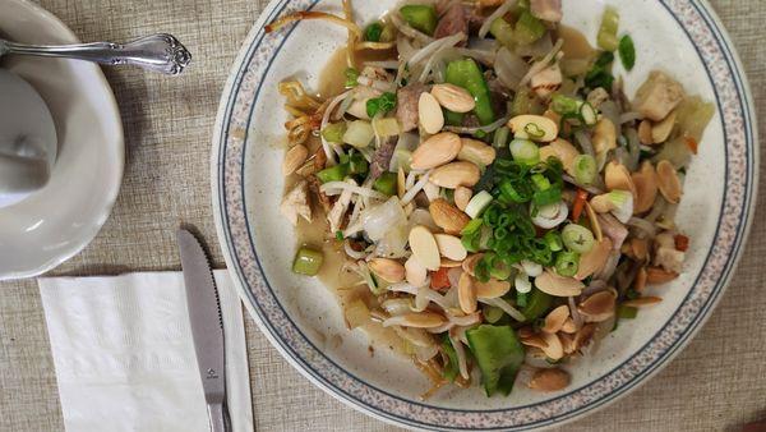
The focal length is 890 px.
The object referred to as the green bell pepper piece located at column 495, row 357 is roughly 35 mm long.
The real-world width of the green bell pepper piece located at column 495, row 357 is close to 23 mm.
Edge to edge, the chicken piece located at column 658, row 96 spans 19 mm.
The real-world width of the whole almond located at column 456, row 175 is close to 11 mm.
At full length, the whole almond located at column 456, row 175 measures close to 23 mm.
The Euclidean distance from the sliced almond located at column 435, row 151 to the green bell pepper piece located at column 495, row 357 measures 105 mm.
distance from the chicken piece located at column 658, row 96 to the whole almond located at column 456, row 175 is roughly 106 mm
